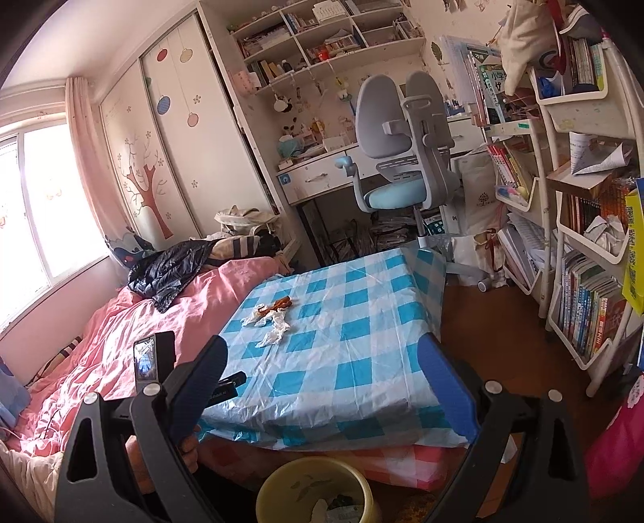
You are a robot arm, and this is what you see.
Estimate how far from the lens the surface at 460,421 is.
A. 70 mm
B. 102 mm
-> A. 70 mm
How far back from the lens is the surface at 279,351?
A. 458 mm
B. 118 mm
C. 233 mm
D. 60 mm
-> A. 458 mm
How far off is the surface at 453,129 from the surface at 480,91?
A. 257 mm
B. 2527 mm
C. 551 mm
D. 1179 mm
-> C. 551 mm
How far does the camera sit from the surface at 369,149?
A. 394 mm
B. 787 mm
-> B. 787 mm
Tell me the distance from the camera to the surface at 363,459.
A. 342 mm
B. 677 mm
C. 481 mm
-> A. 342 mm
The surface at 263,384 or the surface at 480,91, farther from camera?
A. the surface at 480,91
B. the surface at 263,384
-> A. the surface at 480,91
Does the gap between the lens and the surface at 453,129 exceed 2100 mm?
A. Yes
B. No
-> B. No
